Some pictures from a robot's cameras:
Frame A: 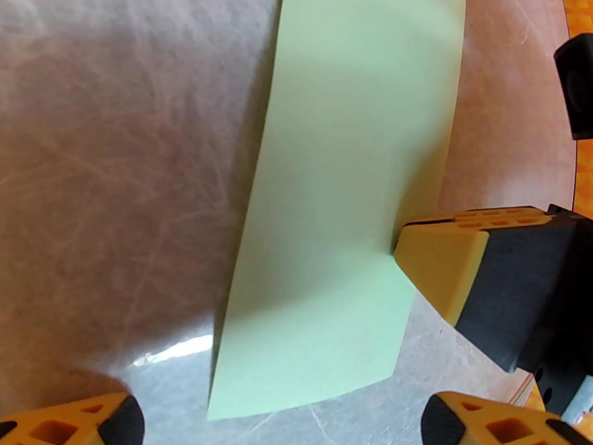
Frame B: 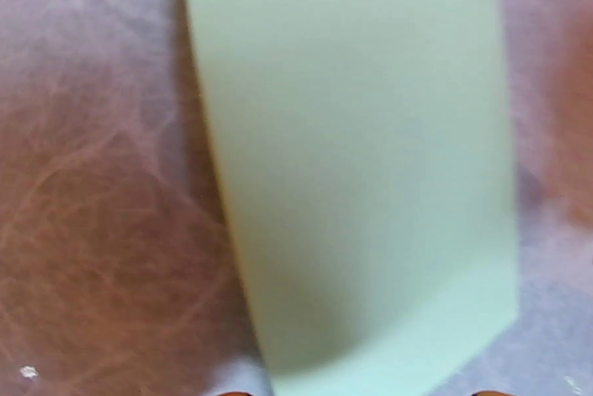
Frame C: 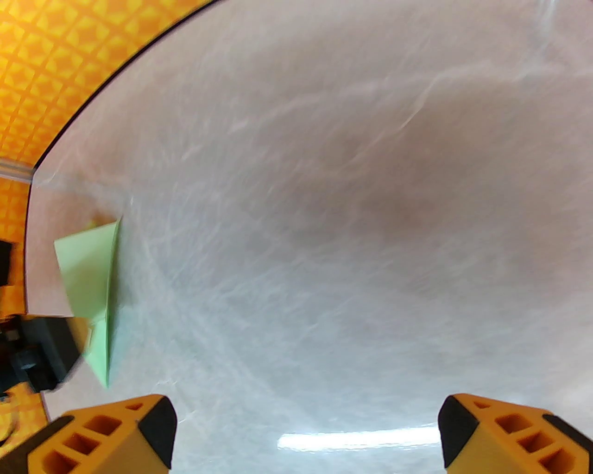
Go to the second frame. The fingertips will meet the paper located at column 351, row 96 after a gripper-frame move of 8 mm to the right, 54 mm up and 42 mm forward.
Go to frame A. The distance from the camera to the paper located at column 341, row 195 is 123 mm.
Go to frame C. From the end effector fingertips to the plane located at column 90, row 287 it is 344 mm.
